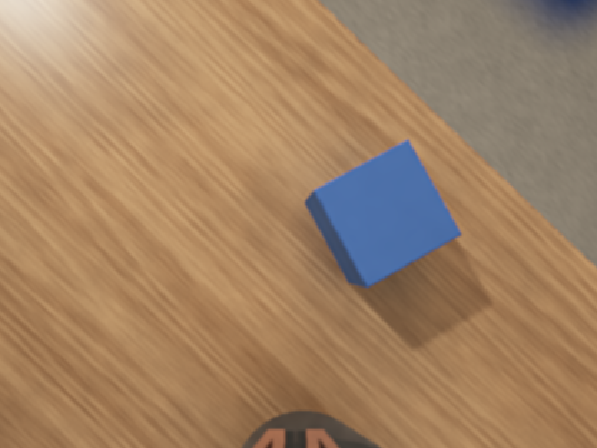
* **d(the surface at <20, 173>, the cube at <381, 216>) (centimetres):** 16.2
* **farther-by the surface at <20, 173> vs the cube at <381, 216> (centimetres):** 3.2
* **sensor-to-surface at <410, 401> distance (centimetres):** 23.3
* **true distance the surface at <93, 359> to the surface at <265, 418> (centimetres):** 8.1
